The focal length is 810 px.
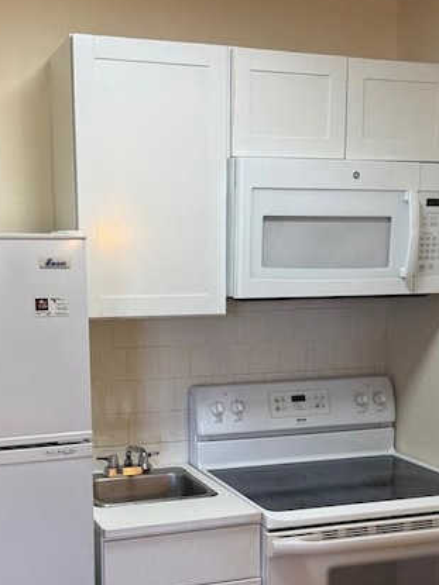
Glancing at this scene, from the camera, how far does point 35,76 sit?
8.35 feet

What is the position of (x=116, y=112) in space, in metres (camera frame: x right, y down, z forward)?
(-0.28, -0.49, 2.29)

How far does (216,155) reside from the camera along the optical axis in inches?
94.5

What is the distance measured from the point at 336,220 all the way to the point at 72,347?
0.96 m

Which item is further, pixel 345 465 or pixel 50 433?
pixel 345 465

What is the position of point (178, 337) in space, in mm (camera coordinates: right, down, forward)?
(-138, 154, 2729)

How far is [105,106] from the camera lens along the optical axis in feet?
7.48

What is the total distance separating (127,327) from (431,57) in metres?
1.33

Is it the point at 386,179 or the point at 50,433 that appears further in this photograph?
the point at 386,179

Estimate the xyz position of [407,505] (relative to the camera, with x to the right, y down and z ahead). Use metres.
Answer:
(0.54, 0.61, 2.30)

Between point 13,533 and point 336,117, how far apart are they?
1526 millimetres

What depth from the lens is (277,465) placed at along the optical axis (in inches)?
108

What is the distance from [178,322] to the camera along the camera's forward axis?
8.95 feet

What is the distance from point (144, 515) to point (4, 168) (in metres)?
1.14

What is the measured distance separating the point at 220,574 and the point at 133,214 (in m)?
1.03

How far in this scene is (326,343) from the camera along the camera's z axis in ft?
9.66

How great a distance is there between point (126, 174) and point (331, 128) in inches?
25.7

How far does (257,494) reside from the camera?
2.39 m

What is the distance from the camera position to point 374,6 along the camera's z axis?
297cm

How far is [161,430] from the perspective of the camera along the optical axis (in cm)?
270

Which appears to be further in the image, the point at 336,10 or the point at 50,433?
the point at 336,10
